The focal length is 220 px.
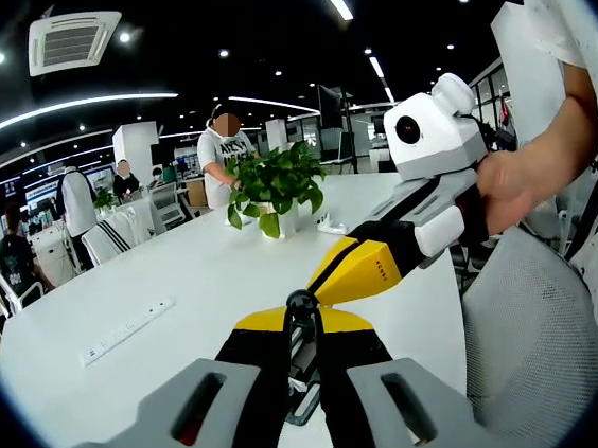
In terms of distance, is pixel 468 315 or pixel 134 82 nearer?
pixel 468 315

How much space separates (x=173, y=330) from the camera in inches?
14.00

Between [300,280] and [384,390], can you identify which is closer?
[384,390]

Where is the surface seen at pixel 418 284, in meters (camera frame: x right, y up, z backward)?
(0.244, -0.126, -0.400)

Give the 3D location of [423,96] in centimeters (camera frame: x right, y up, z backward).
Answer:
(9.3, 9.3, -12.7)

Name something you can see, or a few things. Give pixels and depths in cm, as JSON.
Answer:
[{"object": "rubber stopper", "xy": [301, 304], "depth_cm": 11.7}]

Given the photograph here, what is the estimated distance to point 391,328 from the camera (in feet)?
1.024

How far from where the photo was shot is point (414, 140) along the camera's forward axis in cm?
14.6

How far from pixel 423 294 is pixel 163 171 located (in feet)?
12.755

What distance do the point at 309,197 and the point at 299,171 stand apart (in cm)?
9.6

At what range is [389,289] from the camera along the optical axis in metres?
0.406

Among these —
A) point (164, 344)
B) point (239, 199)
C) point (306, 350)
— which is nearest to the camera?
point (306, 350)

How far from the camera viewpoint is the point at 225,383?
0.165 ft

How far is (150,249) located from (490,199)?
1.038 metres

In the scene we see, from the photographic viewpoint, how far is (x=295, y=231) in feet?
2.499

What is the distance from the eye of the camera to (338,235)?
0.693 m

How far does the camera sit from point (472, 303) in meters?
0.281

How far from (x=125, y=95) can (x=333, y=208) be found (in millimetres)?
3977
